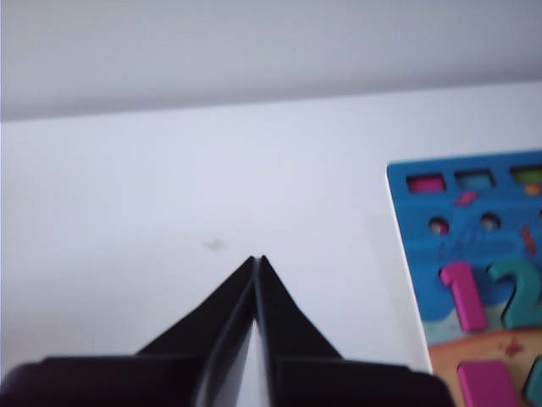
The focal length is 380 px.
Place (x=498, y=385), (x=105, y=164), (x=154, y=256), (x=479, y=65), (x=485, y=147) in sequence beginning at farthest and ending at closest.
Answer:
(x=479, y=65) > (x=105, y=164) > (x=485, y=147) > (x=154, y=256) > (x=498, y=385)

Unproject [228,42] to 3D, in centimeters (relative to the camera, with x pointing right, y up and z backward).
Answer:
(-6.2, 20.1, -47.9)

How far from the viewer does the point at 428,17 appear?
0.475 metres

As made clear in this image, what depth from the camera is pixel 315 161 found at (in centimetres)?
42.3

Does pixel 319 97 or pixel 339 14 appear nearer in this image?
pixel 339 14

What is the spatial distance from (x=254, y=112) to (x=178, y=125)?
105mm

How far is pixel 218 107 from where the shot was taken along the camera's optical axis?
0.554m

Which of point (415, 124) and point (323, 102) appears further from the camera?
point (323, 102)

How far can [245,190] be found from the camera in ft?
1.287

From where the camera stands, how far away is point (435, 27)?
1.587ft

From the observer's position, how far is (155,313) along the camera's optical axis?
27.9cm

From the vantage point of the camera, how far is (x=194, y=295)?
0.289 meters

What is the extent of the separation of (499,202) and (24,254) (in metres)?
0.383

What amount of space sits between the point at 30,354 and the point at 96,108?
1.164 ft

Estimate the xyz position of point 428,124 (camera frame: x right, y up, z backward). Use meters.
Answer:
(0.179, 0.096, -0.460)

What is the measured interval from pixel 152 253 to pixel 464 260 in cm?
24.1

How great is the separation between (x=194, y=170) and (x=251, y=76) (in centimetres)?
16.2

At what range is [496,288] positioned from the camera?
0.746 ft

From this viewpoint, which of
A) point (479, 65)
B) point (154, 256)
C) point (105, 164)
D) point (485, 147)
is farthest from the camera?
point (479, 65)

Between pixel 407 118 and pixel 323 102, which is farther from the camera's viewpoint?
pixel 323 102

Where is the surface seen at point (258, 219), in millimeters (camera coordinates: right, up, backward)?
(-18, -14, -354)

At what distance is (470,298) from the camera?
22.4cm

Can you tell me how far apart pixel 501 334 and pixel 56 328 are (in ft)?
0.949
